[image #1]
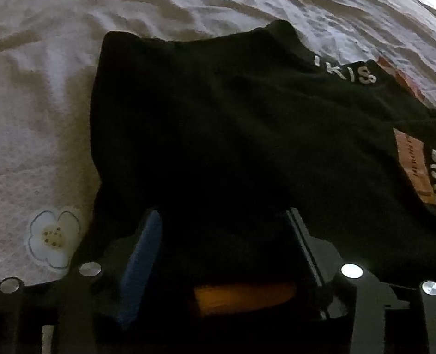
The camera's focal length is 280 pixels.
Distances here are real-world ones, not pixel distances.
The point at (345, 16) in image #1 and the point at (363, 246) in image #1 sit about 362 mm from each other.
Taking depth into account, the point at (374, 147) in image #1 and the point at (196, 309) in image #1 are 167 mm apart.
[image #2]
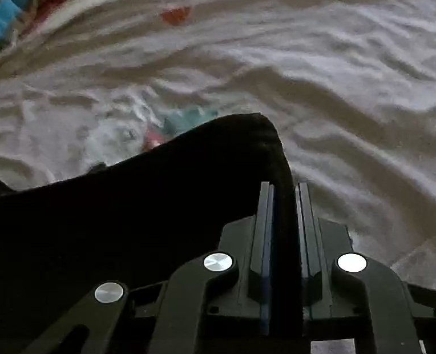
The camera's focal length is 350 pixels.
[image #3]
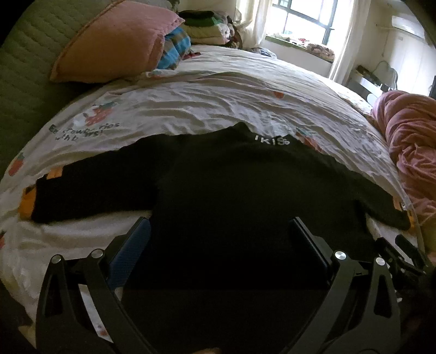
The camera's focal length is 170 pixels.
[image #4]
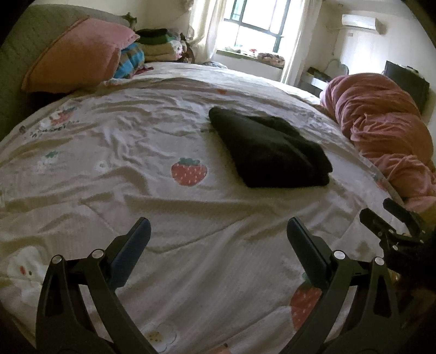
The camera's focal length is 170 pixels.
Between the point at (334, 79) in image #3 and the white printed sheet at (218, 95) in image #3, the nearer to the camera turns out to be the white printed sheet at (218, 95) in image #3.
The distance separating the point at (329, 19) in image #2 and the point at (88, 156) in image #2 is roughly 266 mm.
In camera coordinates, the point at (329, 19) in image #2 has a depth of 308 mm.
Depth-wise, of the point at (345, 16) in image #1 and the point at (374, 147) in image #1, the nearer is the point at (374, 147) in image #1.
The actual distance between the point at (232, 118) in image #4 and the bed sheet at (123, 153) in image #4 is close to 229 mm.
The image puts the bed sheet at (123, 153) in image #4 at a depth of 264 mm.
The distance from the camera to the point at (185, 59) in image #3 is 819 mm.
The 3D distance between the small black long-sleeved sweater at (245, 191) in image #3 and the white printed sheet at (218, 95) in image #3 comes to 352 mm.
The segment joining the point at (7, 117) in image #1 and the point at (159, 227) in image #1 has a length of 123 mm.
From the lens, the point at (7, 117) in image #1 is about 138 mm away.
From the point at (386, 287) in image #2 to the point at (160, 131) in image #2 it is 242 mm.
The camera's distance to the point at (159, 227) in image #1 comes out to 114 mm.
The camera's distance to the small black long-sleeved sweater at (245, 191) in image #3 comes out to 251 mm.
